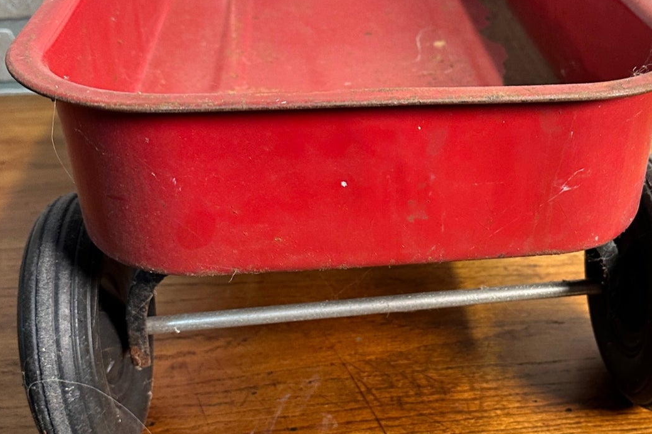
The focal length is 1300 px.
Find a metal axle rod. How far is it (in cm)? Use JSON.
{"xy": [365, 306], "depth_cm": 70.1}
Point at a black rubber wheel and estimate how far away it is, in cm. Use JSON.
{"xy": [78, 342], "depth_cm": 65.2}
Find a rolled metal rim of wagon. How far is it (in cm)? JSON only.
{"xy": [267, 98], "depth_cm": 57.0}
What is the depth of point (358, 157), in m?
0.596
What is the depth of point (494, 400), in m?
0.752
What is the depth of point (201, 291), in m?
0.846
